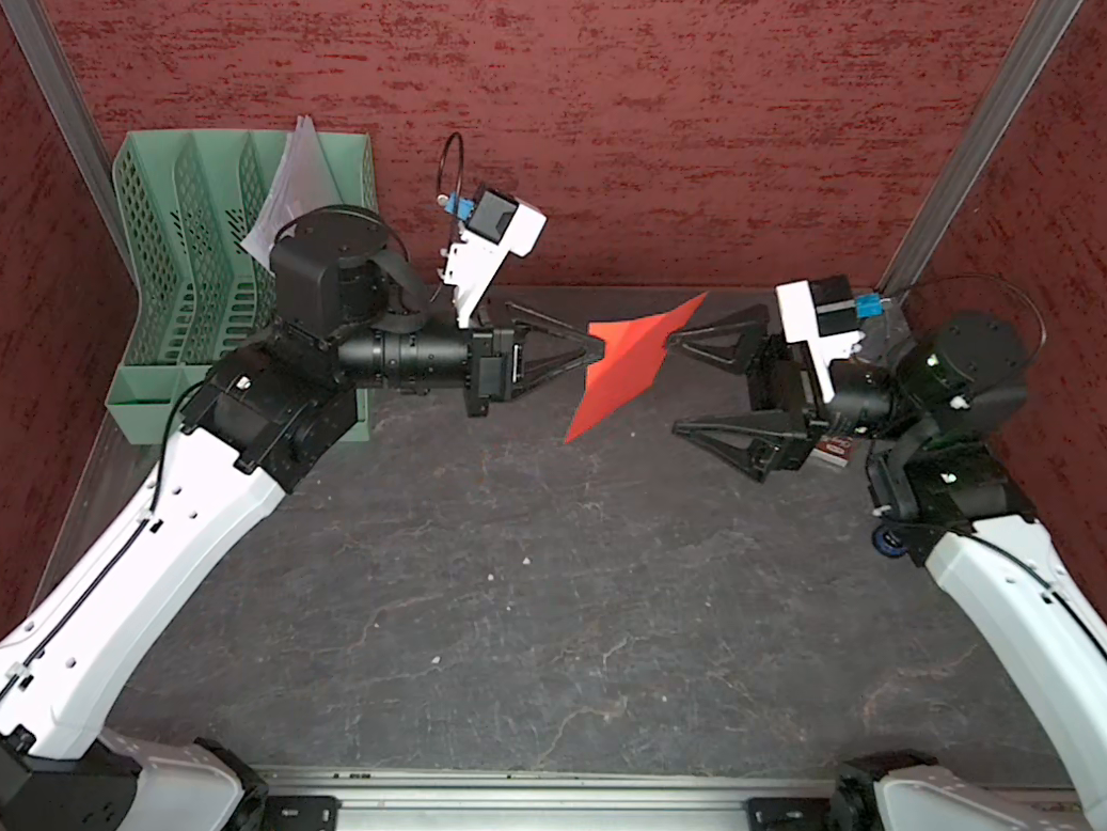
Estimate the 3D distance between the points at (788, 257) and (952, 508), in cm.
76.7
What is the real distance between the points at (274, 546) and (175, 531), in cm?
54.5
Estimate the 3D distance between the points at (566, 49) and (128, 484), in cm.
79.9
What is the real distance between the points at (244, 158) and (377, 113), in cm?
18.5
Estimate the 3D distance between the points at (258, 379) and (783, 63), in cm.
81.3
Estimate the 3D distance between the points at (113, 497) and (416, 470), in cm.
40.4
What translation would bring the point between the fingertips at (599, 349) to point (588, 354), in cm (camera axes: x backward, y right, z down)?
0.4, -0.8, 0.3
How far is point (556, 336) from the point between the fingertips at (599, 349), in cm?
3.8
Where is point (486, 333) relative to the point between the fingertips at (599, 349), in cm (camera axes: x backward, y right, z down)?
6.3, -8.1, -0.9
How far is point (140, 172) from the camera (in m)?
1.077
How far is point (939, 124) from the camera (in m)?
1.044
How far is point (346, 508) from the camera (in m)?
0.992
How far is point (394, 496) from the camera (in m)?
1.001
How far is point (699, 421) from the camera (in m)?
0.558
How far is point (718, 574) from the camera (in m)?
0.937
